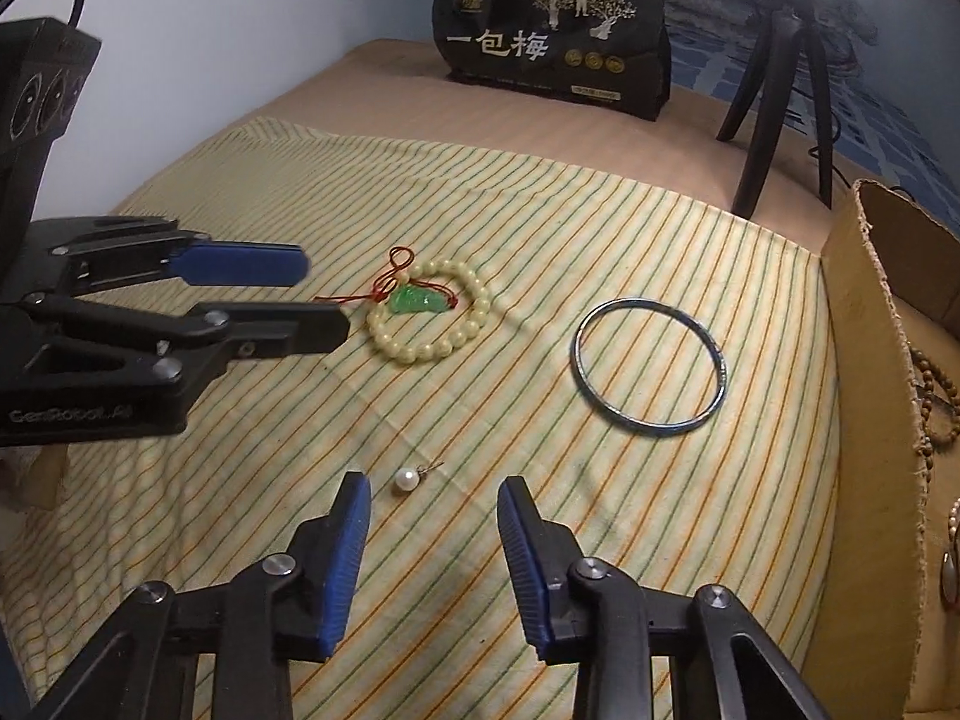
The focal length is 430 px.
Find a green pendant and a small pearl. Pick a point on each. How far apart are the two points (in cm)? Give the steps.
Green pendant: at (410, 298), depth ≈ 20.7 cm
Small pearl: at (407, 479), depth ≈ 15.3 cm
Gap across the image ≈ 7.4 cm
Depth gap = 20.7 - 15.3 = 5.4 cm
Distance = √(gap across the image² + depth gap²) = √(7.4² + 5.4²) = 9.2 cm
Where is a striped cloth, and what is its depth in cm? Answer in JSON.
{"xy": [433, 695], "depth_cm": 10.9}
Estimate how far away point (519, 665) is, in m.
0.111
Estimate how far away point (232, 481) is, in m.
0.167
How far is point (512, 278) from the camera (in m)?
0.205
